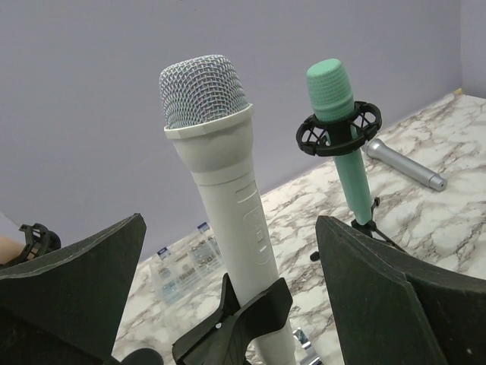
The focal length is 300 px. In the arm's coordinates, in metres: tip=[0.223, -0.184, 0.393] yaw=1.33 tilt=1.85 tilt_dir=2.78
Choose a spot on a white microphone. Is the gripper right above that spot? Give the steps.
White microphone: pixel (208, 112)
Going straight down, the gripper lands: below the image
Gap right in the image ≈ 0.009 m
Gap up in the image ≈ 0.024 m
Image right, in the arm's axes = (cos(yaw), sin(yaw)) = (cos(1.33), sin(1.33)) = (0.238, 0.971)
Image up, in the arm's axes = (-sin(yaw), cos(yaw)) = (-0.971, 0.238)
Move = gap right × image right + gap up × image up = 0.009 × (0.238, 0.971) + 0.024 × (-0.971, 0.238) = (-0.021, 0.014) m
Goal = tip + move = (0.223, -0.184) + (-0.021, 0.014) = (0.202, -0.170) m
Length of the move = √((-0.021)² + 0.014²) = 0.025 m
Lined up (within 0.02 m)? 0.025 ≥ 0.02, so no
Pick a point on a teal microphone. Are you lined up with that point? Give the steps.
Teal microphone: pixel (331, 95)
Going straight down, the gripper lands: below the image
Gap right in the image ≈ 0.092 m
Gap up in the image ≈ 0.188 m
Image right, in the arm's axes = (cos(yaw), sin(yaw)) = (cos(1.33), sin(1.33)) = (0.238, 0.971)
Image up, in the arm's axes = (-sin(yaw), cos(yaw)) = (-0.971, 0.238)
Move = gap right × image right + gap up × image up = 0.092 × (0.238, 0.971) + 0.188 × (-0.971, 0.238) = (-0.161, 0.134) m
Goal = tip + move = (0.223, -0.184) + (-0.161, 0.134) = (0.062, -0.050) m
Length of the move = √((-0.161)² + 0.134²) = 0.209 m
Lined up (within 0.02 m)? 0.209 ≥ 0.02, so no
